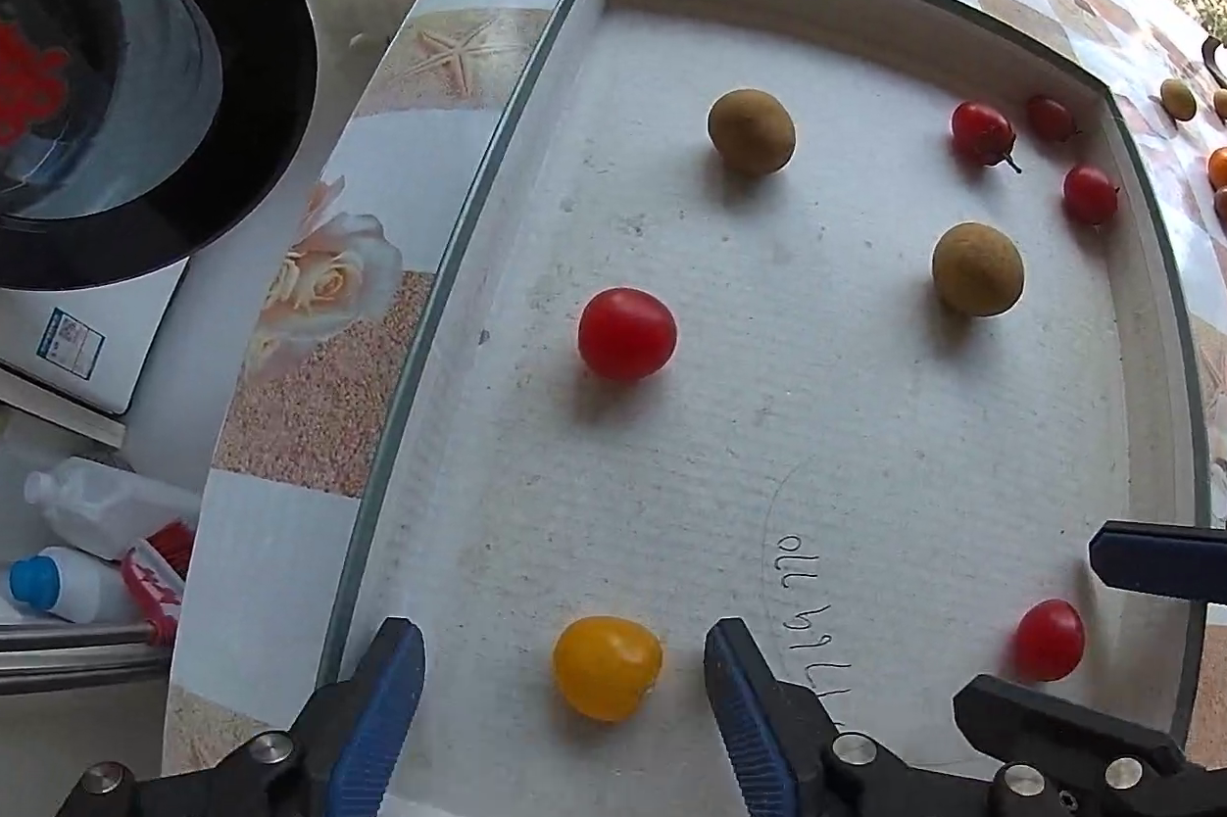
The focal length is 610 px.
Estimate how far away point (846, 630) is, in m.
0.126
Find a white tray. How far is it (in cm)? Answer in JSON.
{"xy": [655, 2], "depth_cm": 17.5}
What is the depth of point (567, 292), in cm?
14.8
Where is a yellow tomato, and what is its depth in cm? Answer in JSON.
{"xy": [608, 667], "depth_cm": 11.2}
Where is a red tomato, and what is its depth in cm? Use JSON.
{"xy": [626, 332], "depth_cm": 12.6}
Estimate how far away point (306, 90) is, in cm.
40.8
